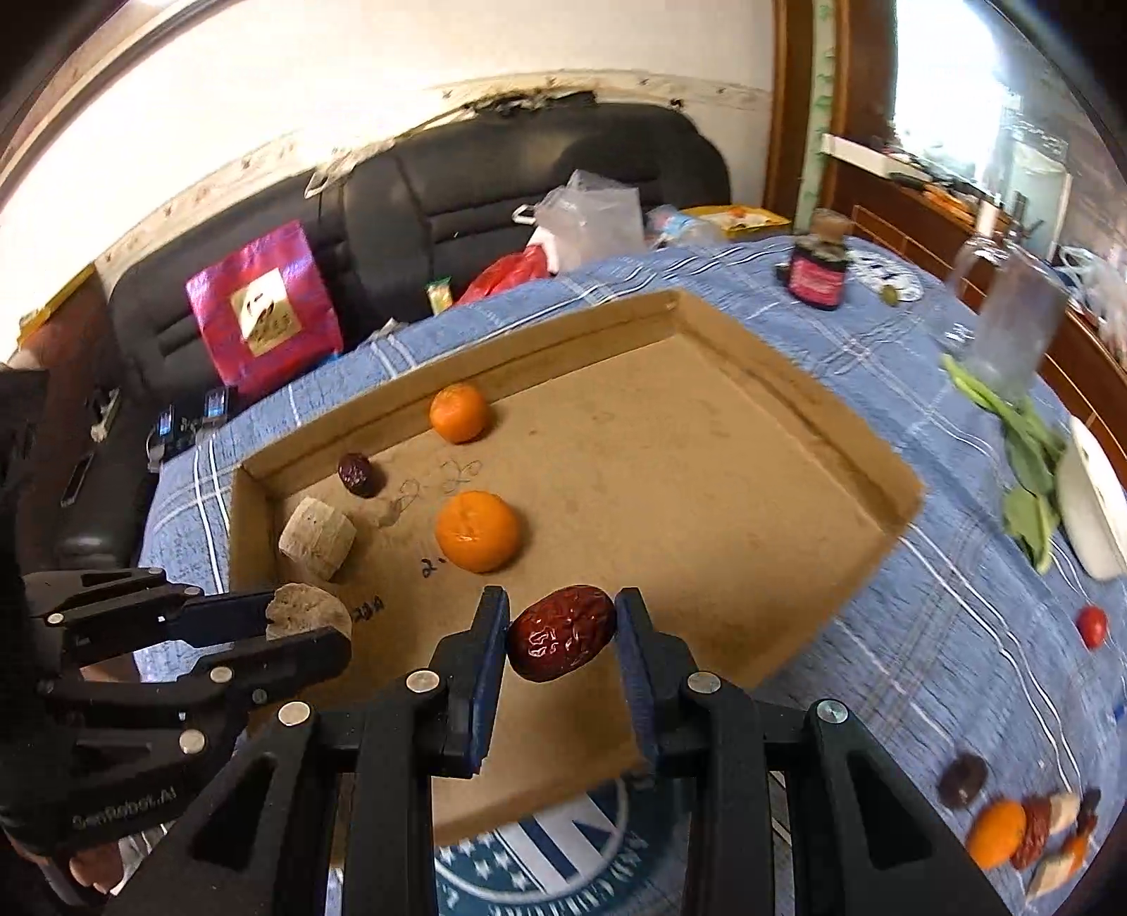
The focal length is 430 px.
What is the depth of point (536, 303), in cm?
30.7
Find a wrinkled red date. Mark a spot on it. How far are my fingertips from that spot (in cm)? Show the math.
Where the fingertips would meet: pixel (560, 605), depth ≈ 12.9 cm
Wrinkled red date: pixel (561, 632), depth ≈ 10.6 cm
Forward = object depth - fingertip depth = 10.6 - 12.9 = -2.3 cm
Right of the fingertips ≈ 0.0 cm
Down from the fingertips ≈ 0.1 cm
Distance = √(forward² + right² + down²) = √((-2.3)² + 0.0² + 0.1²) = 2.3 cm
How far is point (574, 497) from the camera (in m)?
0.207
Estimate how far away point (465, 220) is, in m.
0.863
